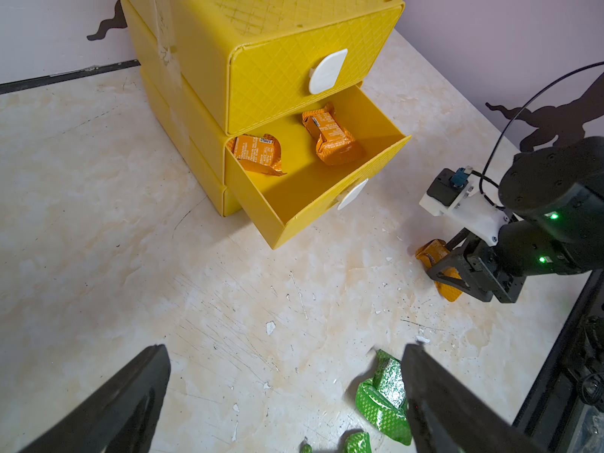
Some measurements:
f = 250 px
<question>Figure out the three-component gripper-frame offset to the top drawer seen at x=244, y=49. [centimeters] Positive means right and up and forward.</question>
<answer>-2, 10, 12</answer>
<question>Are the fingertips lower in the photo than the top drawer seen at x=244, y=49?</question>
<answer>yes</answer>
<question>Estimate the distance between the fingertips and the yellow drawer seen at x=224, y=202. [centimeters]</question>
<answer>22</answer>
